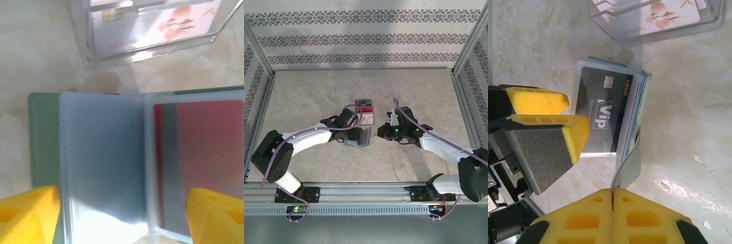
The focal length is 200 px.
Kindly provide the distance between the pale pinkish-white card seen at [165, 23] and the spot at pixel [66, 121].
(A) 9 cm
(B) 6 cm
(A) 9 cm
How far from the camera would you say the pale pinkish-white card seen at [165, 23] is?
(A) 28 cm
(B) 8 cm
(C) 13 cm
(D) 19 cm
(C) 13 cm
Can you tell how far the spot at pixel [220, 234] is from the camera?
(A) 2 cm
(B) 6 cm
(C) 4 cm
(B) 6 cm
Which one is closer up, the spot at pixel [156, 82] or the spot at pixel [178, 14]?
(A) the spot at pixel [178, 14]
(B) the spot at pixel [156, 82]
(A) the spot at pixel [178, 14]
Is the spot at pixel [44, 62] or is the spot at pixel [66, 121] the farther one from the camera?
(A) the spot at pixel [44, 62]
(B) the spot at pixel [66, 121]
(A) the spot at pixel [44, 62]
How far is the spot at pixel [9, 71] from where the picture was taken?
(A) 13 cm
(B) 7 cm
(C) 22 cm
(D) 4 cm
(A) 13 cm
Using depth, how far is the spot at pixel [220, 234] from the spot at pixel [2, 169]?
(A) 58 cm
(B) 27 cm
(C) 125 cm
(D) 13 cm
(D) 13 cm
